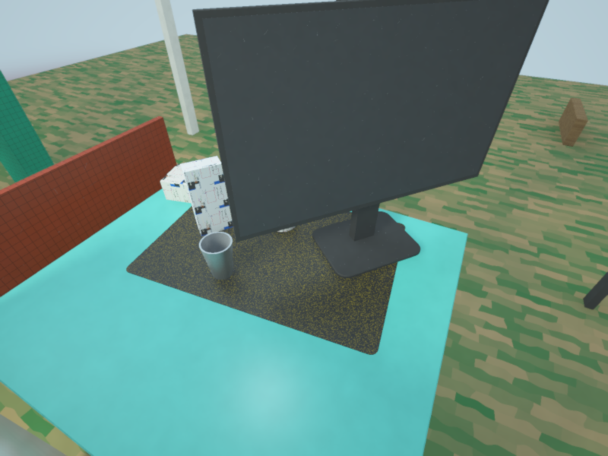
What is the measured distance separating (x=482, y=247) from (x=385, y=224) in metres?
1.148

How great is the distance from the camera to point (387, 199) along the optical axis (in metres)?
0.717

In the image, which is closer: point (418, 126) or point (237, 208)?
point (237, 208)

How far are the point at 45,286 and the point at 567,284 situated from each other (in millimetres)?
1961

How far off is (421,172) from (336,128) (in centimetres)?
25.5

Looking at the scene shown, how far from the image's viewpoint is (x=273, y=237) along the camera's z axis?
0.802 meters

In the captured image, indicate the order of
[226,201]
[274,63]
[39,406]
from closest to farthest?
[274,63] → [39,406] → [226,201]

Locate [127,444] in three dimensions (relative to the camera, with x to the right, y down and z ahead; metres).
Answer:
(-0.255, 0.312, 0.471)

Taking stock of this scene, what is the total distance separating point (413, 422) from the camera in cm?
49.2

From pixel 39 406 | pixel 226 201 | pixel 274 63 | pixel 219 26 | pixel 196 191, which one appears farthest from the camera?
pixel 226 201

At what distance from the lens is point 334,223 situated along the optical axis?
2.707ft

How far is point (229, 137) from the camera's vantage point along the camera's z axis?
0.488 meters

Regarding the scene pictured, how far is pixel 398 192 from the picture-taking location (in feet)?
2.348

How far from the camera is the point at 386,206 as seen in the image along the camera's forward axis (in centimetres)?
197.4

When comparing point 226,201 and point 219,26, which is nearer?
point 219,26

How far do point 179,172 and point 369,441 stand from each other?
0.777 m

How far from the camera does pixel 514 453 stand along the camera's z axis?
1.015m

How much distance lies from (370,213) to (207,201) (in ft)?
1.224

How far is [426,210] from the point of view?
1945 mm

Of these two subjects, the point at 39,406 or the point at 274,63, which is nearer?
the point at 274,63

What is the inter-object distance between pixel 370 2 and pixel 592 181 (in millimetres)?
2522

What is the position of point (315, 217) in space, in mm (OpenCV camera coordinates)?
(24, -21, 664)

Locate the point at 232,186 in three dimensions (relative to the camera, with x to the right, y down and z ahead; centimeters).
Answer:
(-11.8, -6.9, 54.2)
